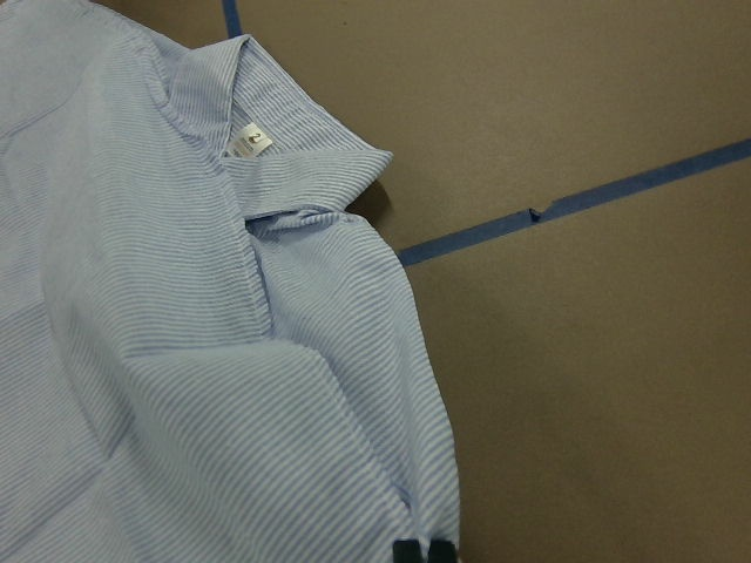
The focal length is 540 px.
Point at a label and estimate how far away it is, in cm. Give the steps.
Position in the image: (251, 140)
Edge pixels: (236, 156), (262, 130)
Size in the image = √((262 - 236)² + (156 - 130)²) = 37 px
Actual size ≈ 2.2 cm
Depth = focal length · actual size / size in the image = 540 · 2.2 / 37 = 32.1 cm
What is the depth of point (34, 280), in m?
0.301
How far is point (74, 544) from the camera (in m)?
0.226
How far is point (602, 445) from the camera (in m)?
0.215
